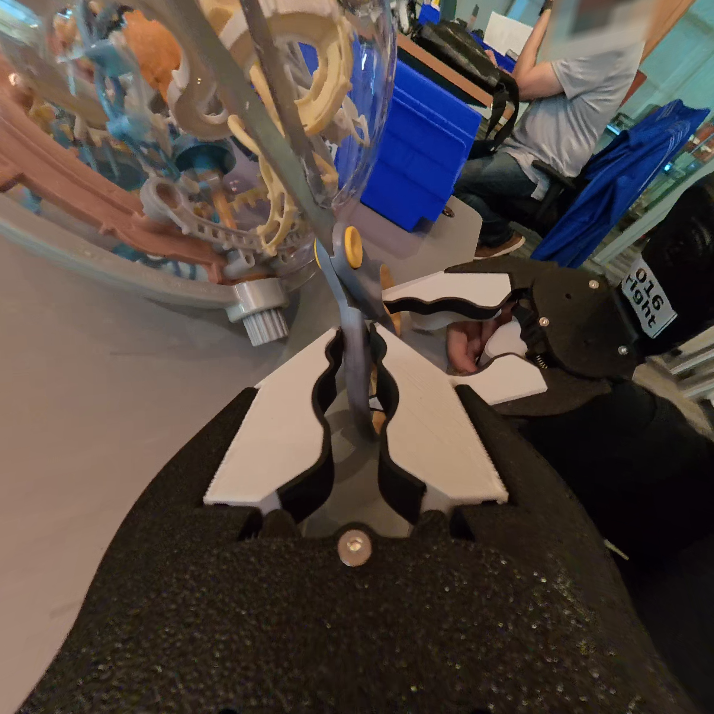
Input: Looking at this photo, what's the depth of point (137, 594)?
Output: Roughly 4.9 cm.
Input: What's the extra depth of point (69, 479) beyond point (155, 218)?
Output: Roughly 2.2 cm.
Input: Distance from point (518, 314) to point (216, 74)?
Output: Roughly 18.4 cm.
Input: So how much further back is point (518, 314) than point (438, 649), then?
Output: Roughly 14.8 cm.
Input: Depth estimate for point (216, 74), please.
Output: Roughly 7.6 cm.
